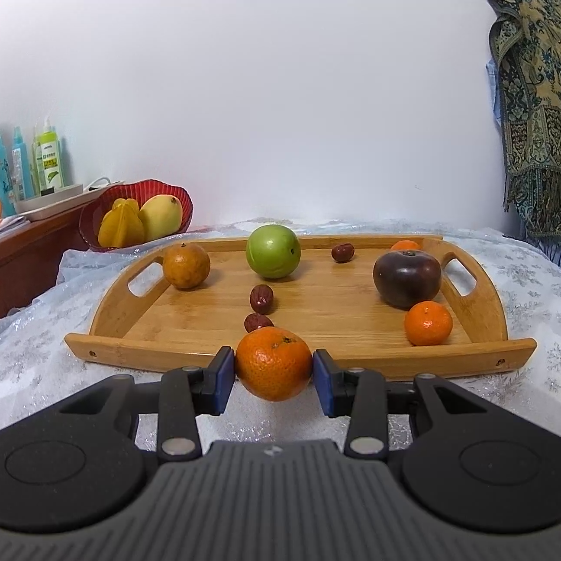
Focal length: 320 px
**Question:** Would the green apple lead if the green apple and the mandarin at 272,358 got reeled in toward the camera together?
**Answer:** No.

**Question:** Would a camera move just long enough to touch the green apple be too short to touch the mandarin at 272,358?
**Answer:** No.

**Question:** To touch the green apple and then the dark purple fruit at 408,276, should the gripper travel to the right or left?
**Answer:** Right.

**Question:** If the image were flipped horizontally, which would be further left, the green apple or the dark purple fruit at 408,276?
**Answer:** The dark purple fruit.

